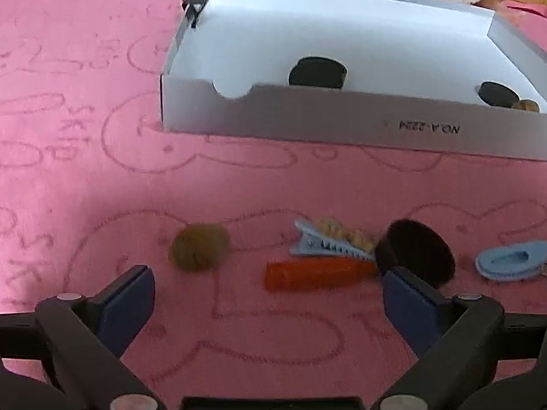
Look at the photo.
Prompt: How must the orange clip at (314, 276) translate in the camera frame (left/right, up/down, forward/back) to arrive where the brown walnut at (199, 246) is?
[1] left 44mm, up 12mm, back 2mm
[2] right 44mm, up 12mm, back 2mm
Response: [1] left 44mm, up 12mm, back 2mm

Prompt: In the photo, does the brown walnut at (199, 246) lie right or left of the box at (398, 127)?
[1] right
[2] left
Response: [2] left

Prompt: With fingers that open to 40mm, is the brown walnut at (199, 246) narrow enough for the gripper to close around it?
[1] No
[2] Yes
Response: [2] Yes

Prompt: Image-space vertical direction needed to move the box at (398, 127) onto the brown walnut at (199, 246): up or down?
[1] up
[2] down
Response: [2] down

